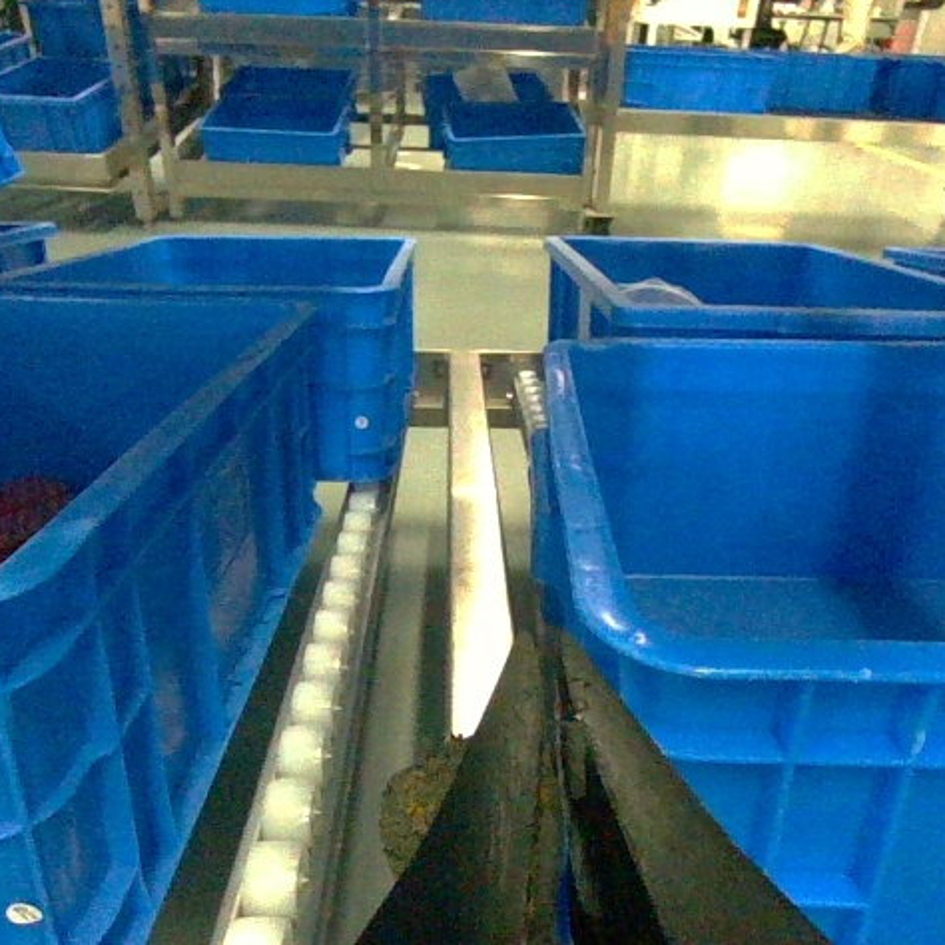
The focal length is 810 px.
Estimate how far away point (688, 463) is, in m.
0.507
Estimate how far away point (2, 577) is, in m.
0.198
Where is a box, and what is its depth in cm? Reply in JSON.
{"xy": [818, 728], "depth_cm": 19.0}
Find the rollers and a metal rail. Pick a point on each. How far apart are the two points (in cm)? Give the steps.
Rollers: pixel (321, 668), depth ≈ 46.0 cm
Metal rail: pixel (477, 567), depth ≈ 54.3 cm
Gap in the image plane ≈ 10.2 cm
Depth gap = 54.3 - 46.0 = 8.3 cm
Distance = √(gap in the image plane² + depth gap²) = √(10.2² + 8.3²) = 13.2 cm
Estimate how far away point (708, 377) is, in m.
0.484
